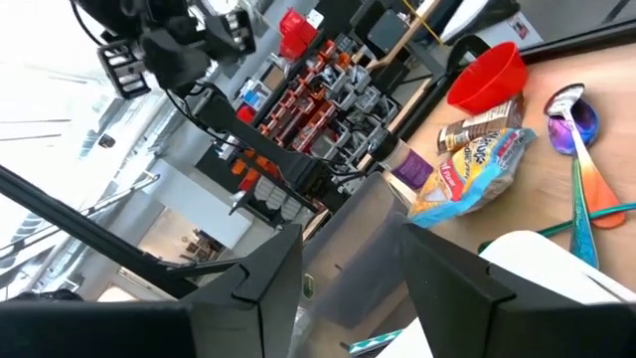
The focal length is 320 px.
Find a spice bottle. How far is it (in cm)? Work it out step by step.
Pixel: (392, 152)
Opposite edges: (390, 171), (409, 146)
Apparent size = √((409 − 390)² + (171 − 146)²) = 31 px
Actual size ≈ 4.4 cm
Distance from the camera = focal length × actual size ÷ apparent size = 320 × 4.4 ÷ 31 = 45.4 cm
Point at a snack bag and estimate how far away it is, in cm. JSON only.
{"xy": [473, 177], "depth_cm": 30.8}
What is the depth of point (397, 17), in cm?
214.8
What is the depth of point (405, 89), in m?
4.208
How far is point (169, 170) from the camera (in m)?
4.721
